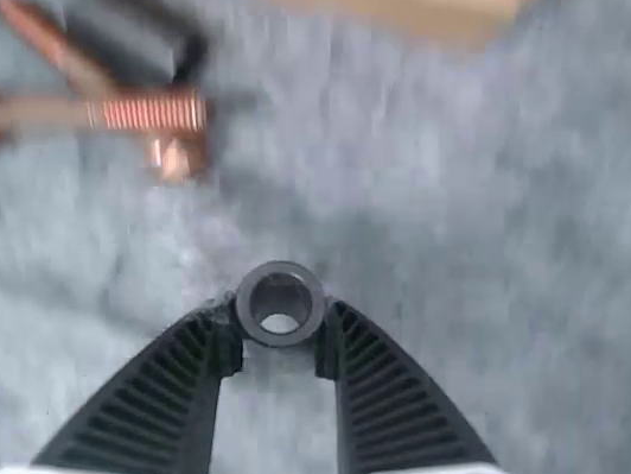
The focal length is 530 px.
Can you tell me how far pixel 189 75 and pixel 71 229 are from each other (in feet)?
0.183

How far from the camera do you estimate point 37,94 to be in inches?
6.11

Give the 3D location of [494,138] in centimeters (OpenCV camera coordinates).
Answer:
(5.1, -2.8, 15.3)

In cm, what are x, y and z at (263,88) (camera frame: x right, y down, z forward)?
(-1.5, -4.3, 15.4)

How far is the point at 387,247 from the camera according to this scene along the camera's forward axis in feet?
0.502

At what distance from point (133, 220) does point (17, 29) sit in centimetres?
6.4

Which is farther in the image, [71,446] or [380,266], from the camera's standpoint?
[380,266]

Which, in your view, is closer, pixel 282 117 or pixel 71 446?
pixel 71 446

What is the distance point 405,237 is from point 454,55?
5.4cm

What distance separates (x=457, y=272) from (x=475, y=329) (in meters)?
0.017

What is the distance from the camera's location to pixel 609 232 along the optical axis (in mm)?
153

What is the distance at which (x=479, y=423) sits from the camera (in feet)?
0.506

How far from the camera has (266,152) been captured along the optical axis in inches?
6.03

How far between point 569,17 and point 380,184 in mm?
73

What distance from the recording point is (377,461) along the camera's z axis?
8.3 cm

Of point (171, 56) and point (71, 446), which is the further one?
point (171, 56)

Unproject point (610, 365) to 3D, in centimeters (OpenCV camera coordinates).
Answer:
(8.3, 3.6, 15.3)

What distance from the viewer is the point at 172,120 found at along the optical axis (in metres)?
0.136

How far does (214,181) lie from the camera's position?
6.03 inches

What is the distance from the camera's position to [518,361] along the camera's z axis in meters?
0.153

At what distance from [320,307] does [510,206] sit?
0.227ft
